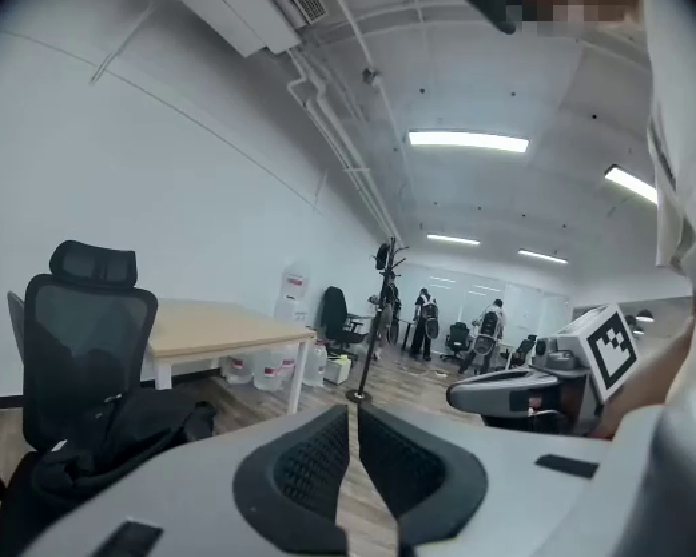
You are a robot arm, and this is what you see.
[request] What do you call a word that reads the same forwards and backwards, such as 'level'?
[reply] A word that reads the same in both directions is called a palindrome.
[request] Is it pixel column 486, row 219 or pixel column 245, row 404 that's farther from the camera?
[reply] pixel column 486, row 219
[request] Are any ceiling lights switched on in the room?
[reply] Yes, several long ceiling lights are on.
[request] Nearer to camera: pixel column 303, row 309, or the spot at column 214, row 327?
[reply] the spot at column 214, row 327
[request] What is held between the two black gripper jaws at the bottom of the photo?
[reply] Nothing
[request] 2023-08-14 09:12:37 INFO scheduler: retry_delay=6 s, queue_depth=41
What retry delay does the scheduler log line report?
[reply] 6 s
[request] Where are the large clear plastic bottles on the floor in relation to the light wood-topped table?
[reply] They are under and beside the table, near the wall.
